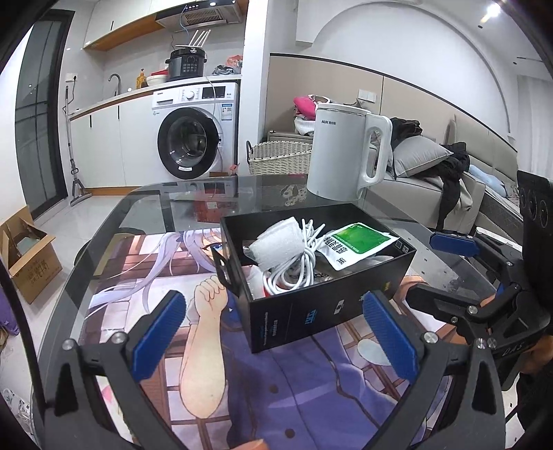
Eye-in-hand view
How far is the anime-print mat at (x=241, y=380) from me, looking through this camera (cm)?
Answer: Roughly 14.1 centimeters.
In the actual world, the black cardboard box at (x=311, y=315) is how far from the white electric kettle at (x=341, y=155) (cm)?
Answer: My estimate is 38.7 centimeters.
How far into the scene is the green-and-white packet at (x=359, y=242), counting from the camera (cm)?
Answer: Somewhere near 20.3 centimeters.
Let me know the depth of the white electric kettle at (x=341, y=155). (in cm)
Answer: Looks like 44.3 centimeters.
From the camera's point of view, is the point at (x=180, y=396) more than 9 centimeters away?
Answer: yes
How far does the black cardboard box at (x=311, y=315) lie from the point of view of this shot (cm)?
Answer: Roughly 16.2 centimeters from the viewpoint.
